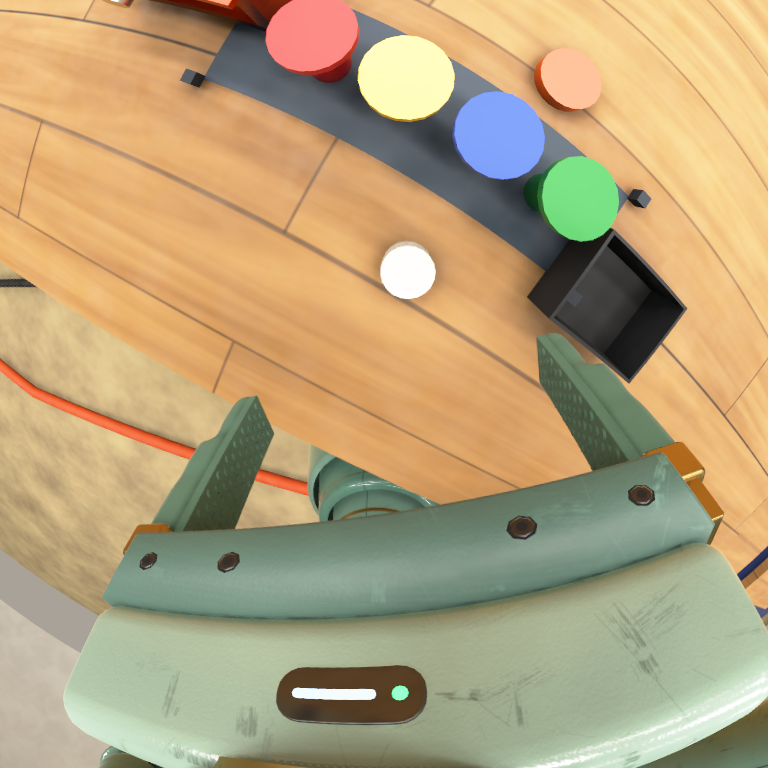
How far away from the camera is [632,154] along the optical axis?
0.885 feet

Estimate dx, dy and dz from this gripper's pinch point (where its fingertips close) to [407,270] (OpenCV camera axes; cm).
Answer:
(1.4, -9.3, 15.7)

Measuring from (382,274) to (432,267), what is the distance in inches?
1.60

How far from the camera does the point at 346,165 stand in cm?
29.4

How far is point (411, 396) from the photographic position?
397 millimetres

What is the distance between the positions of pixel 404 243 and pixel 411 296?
0.04m

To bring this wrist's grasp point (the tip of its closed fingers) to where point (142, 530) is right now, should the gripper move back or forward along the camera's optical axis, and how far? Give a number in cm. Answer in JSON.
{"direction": "back", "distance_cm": 6.4}

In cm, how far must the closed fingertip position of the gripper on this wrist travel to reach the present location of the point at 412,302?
21.3

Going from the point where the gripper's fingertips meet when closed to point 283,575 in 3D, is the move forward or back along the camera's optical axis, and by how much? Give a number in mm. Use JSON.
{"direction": "back", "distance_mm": 95}

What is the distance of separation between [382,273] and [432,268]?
40 mm

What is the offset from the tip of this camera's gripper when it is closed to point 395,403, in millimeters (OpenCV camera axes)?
(7, 18, 249)

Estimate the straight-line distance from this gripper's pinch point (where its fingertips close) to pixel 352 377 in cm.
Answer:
23.9

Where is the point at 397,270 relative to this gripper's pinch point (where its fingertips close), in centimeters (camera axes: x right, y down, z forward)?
(0.6, -9.3, 15.7)

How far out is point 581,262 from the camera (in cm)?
27.9

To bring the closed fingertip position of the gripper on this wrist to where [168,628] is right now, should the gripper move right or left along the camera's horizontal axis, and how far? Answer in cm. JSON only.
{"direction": "left", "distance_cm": 4.0}

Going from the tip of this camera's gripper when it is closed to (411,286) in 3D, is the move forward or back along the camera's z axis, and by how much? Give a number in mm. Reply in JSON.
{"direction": "forward", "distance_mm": 163}

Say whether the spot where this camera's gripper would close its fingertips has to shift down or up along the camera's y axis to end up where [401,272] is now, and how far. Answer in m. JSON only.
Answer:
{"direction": "up", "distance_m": 0.091}

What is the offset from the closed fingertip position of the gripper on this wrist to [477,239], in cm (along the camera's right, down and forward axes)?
(7.6, -12.6, 16.8)

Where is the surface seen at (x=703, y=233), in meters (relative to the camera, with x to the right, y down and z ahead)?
(0.329, -0.155, 0.295)

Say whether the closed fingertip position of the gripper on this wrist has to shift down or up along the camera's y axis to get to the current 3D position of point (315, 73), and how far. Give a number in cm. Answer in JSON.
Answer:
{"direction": "up", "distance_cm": 20.1}
